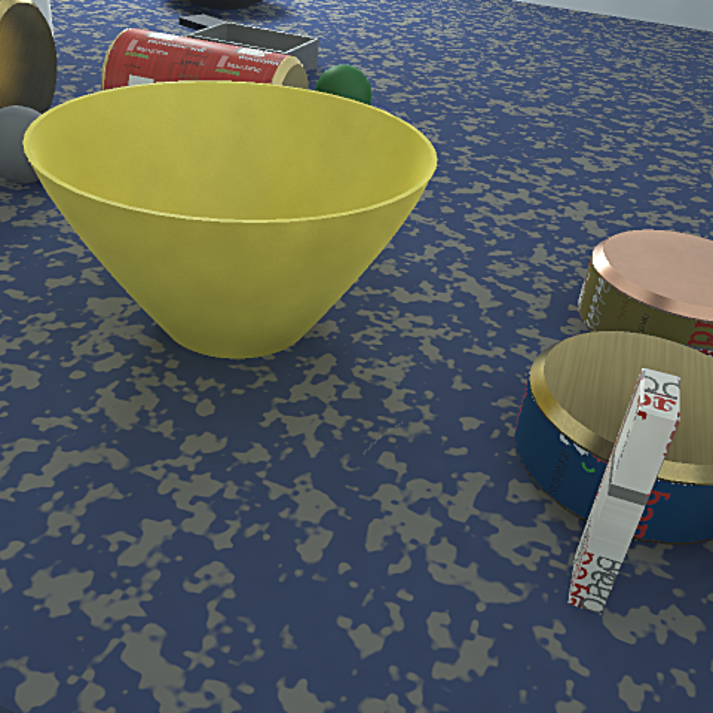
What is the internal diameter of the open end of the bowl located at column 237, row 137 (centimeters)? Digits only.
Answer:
15.4
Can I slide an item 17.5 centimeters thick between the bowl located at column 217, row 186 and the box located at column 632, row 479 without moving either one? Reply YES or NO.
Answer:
NO
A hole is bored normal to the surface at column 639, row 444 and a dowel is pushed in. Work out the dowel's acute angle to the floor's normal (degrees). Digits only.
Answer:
90
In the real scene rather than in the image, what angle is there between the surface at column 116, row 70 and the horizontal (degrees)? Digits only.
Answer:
64
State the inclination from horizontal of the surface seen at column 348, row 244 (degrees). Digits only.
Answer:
65
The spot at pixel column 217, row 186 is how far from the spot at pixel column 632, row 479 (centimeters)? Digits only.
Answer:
24.7
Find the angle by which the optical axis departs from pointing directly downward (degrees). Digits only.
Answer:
56
